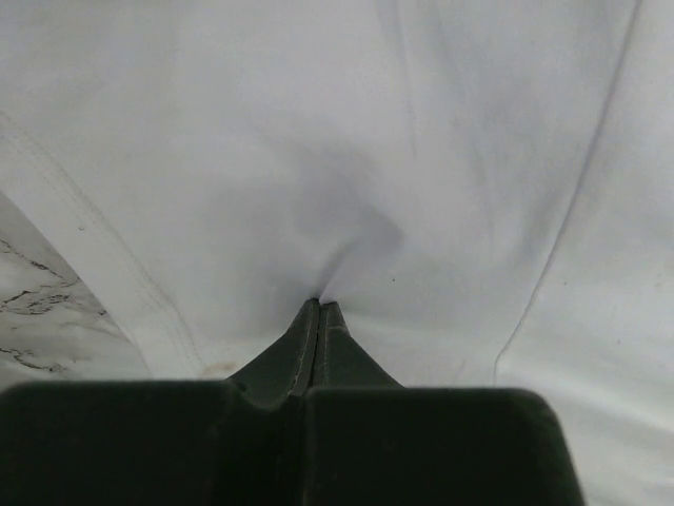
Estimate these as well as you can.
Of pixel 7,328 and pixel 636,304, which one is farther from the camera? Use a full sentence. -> Between pixel 636,304 and pixel 7,328, the one lying at greater depth is pixel 7,328.
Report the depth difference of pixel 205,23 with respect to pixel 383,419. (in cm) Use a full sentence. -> Measured from the camera, pixel 205,23 sits behind pixel 383,419 by 7.9 cm.
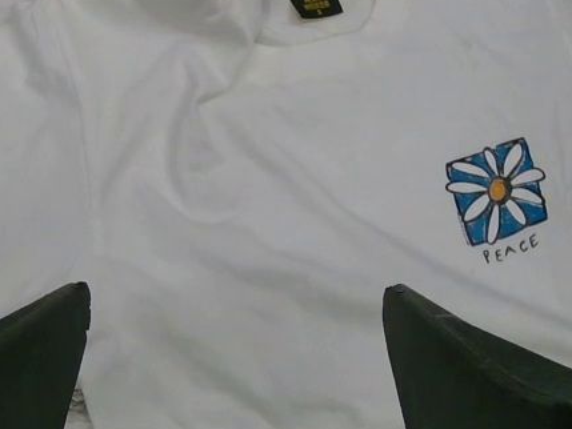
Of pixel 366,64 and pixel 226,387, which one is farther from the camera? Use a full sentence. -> Between pixel 226,387 and pixel 366,64, the one lying at greater depth is pixel 366,64.
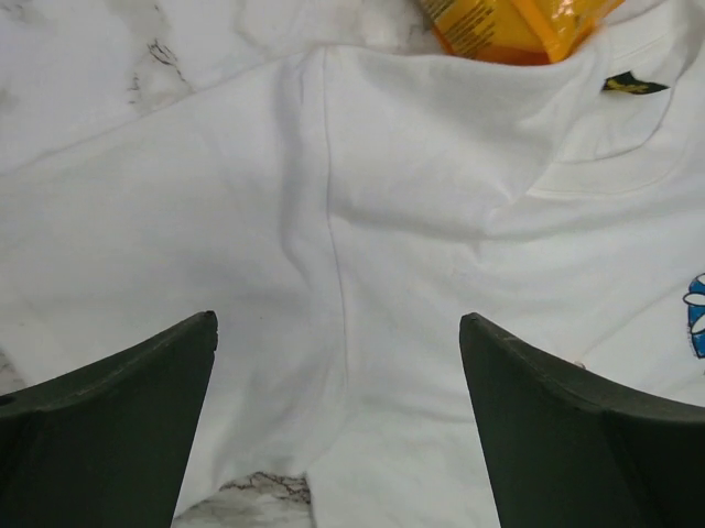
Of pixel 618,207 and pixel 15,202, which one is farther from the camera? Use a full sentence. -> Between pixel 15,202 and pixel 618,207, the one lying at greater depth is pixel 618,207.
